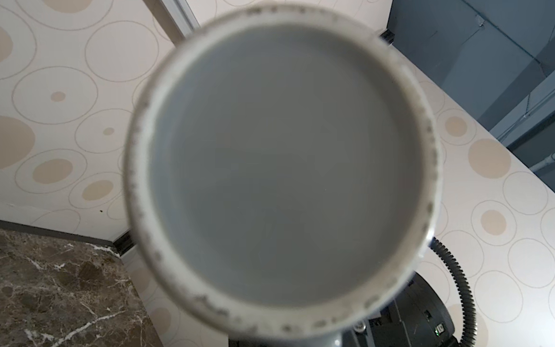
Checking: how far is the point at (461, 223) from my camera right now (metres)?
It's about 0.754m away.
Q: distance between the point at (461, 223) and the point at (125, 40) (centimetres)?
About 79.0cm apart.
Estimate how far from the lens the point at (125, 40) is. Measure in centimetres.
The point at (125, 40) sits about 48.7cm away.
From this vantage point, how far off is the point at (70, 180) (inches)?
Estimated at 25.0in.
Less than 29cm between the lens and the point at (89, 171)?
Nope
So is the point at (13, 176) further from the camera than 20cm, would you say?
Yep
